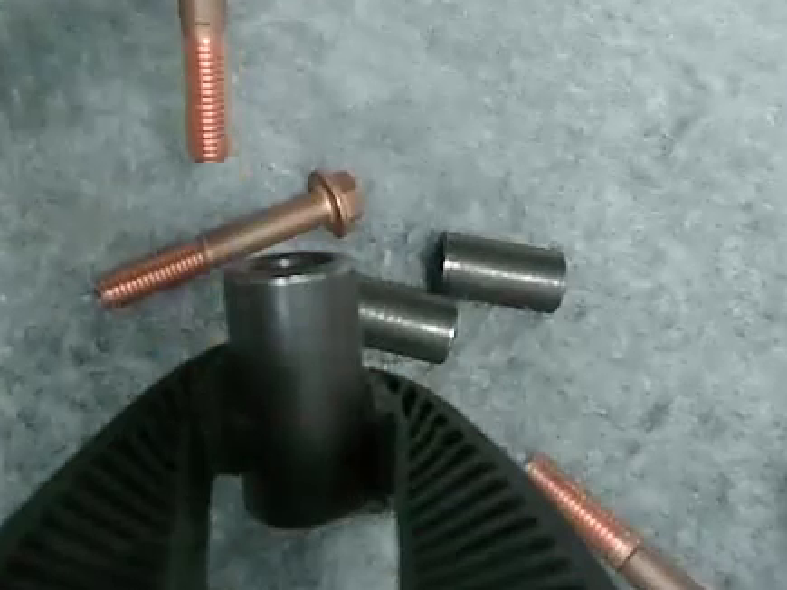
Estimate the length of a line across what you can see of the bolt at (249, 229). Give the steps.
True size ≈ 6.8 cm
Opposite edges: (114, 272), (361, 194)
Size in pixels = √((361 − 114)² + (272 − 194)²) = 259 px
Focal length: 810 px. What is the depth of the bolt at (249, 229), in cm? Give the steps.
Depth = focal length × true size / size in pixels = 810 × 6.8 / 259 = 21.3 cm
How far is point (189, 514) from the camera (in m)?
0.098
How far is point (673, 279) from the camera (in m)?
0.241
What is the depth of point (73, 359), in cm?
19.3
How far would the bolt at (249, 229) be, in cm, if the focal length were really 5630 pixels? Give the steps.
Depth = focal length × true size / size in pixels = 5630 × 6.8 / 259 = 147.8 cm
